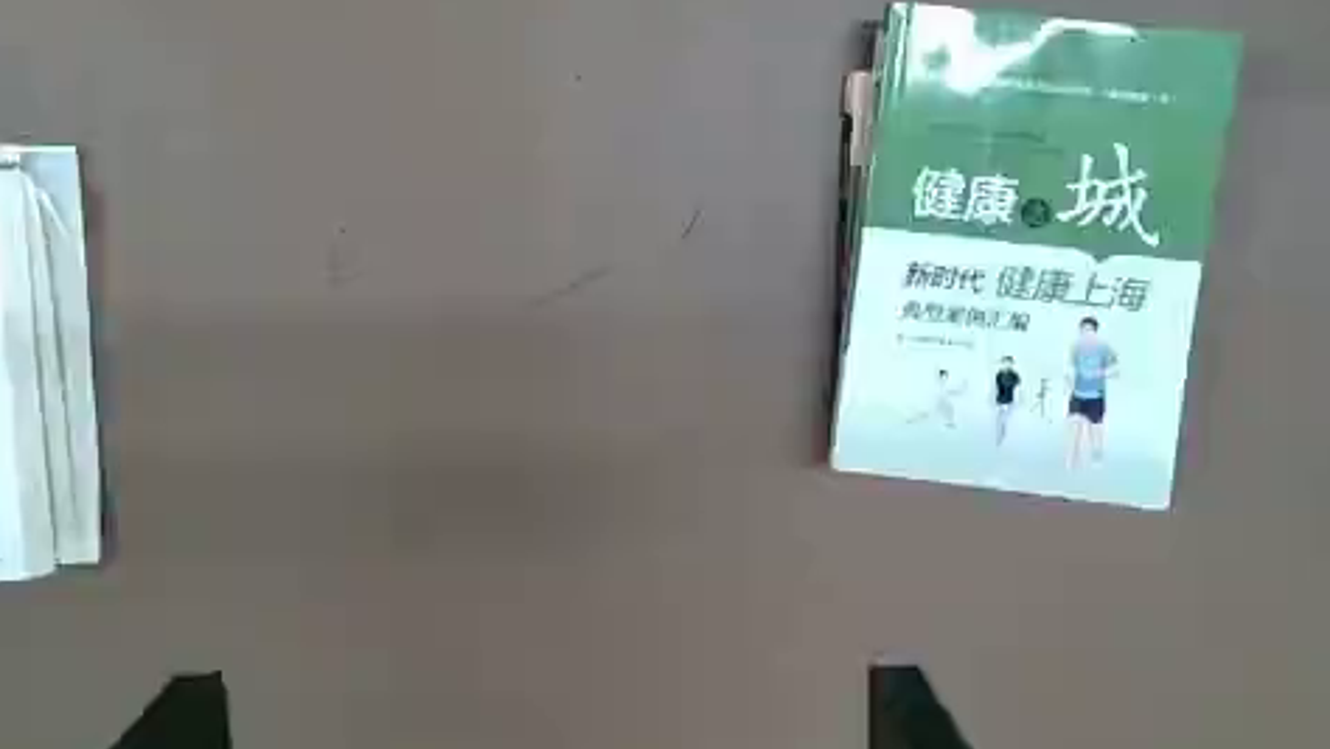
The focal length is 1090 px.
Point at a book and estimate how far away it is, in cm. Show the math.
Location: (1028, 211)
Opposite edges: (993, 486), (1051, 18)
Span in pixels = √((1051 − 993)² + (486 − 18)²) = 472 px
True span ≈ 23.8 cm
Depth = focal length × true span ÷ span in pixels = 1090 × 23.8 ÷ 472 = 55.0 cm
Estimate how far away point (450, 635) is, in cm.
62.3
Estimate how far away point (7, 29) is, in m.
0.600
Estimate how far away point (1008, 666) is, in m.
0.609
